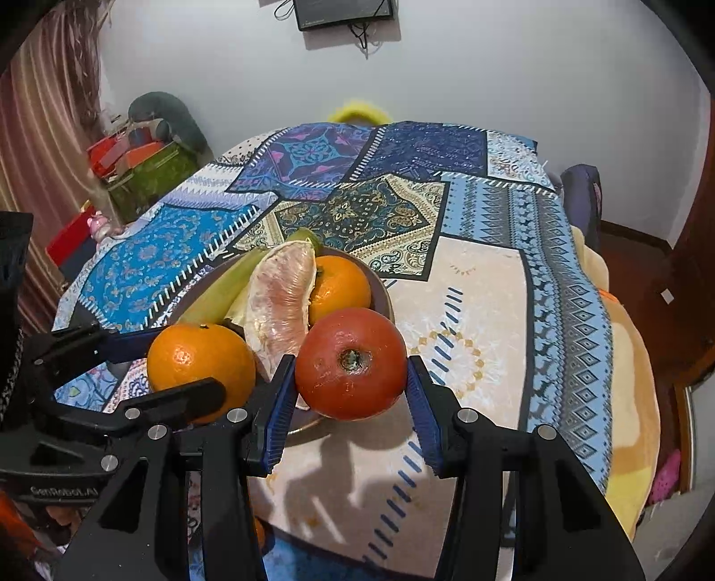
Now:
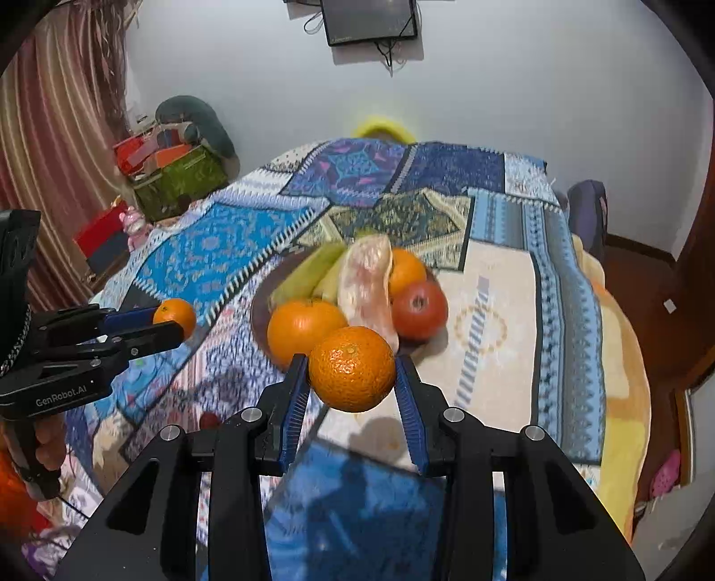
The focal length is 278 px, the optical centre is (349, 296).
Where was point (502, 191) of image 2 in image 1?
[483, 174]
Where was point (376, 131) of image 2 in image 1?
[349, 115]
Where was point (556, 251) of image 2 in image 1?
[551, 248]
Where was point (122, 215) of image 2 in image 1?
[89, 220]
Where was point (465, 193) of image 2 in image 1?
[438, 178]
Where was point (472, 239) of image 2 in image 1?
[443, 236]
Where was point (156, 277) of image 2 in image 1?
[96, 294]
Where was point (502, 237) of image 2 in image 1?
[483, 232]
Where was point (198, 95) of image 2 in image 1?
[169, 91]
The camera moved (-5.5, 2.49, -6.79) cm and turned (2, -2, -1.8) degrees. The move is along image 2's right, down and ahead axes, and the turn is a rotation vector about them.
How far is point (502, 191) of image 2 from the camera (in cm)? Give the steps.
In image 1: (483, 174)
Lens distortion: too large to triangulate
Depth by eye ≈ 40.6 cm
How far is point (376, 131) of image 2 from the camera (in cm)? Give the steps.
In image 1: (349, 115)
Lens distortion: too large to triangulate
Depth by eye ≈ 114.9 cm
